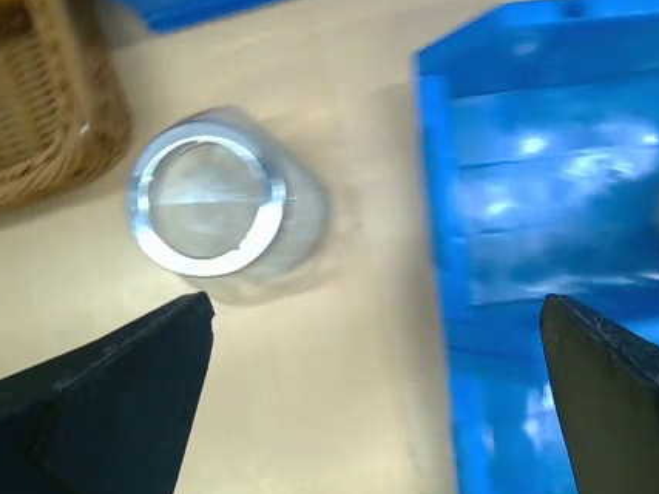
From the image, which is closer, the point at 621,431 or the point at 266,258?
the point at 621,431

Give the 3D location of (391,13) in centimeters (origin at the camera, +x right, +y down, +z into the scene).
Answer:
(3.7, -13.9, 35.4)

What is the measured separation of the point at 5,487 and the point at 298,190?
212 millimetres

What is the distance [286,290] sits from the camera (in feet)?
1.198

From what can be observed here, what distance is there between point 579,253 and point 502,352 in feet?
0.340

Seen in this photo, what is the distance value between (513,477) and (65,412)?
318mm

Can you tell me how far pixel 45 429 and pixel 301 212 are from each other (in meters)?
0.209

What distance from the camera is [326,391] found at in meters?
0.364

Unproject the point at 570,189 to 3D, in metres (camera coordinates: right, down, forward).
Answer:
(0.142, -0.034, 0.343)

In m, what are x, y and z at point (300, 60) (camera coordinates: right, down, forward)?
(-0.017, -0.110, 0.361)

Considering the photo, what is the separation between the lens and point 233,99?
365 mm

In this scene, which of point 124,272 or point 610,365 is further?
point 124,272

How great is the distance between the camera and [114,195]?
0.375m

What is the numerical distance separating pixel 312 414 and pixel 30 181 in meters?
0.198

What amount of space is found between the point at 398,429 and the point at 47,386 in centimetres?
29.0

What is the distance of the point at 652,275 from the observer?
1.109 feet

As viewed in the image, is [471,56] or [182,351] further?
[471,56]

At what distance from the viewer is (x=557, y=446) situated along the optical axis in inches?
13.71

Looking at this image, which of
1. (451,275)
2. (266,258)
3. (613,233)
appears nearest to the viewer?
(266,258)

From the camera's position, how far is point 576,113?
13.40 inches

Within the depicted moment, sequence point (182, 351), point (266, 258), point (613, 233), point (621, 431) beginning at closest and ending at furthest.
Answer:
point (621, 431)
point (182, 351)
point (266, 258)
point (613, 233)

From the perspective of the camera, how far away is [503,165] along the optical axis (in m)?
0.347

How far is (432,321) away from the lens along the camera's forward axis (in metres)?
0.356
